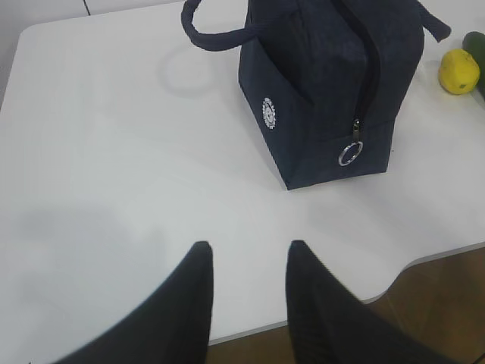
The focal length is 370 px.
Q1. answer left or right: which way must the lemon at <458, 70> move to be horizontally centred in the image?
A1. left

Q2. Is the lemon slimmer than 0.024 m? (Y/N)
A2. N.

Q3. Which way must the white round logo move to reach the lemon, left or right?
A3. right

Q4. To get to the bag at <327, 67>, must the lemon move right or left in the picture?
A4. left

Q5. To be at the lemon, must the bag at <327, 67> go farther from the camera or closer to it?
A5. farther

